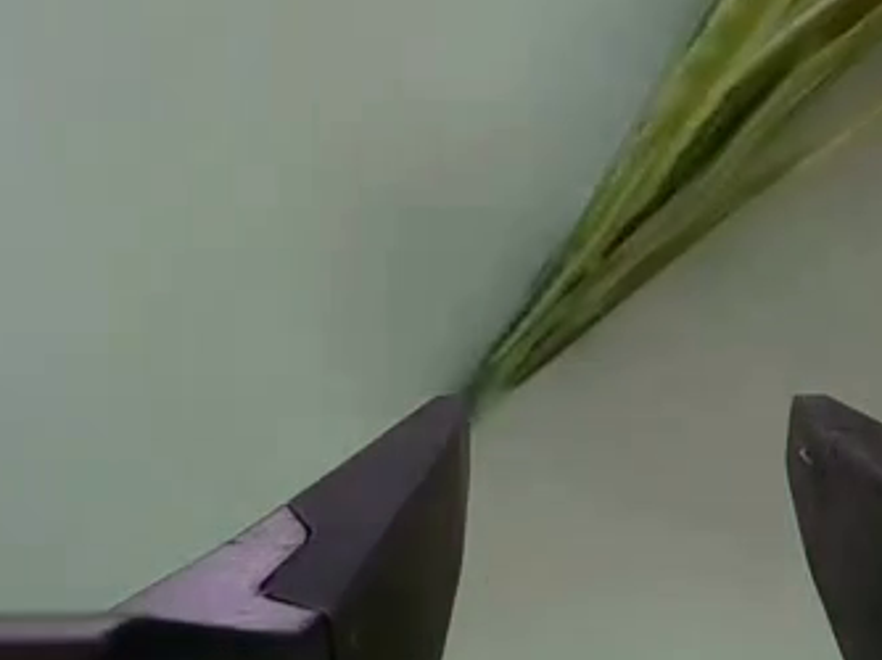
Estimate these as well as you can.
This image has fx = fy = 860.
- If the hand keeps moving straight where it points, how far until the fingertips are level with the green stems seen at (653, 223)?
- 6.7 cm.
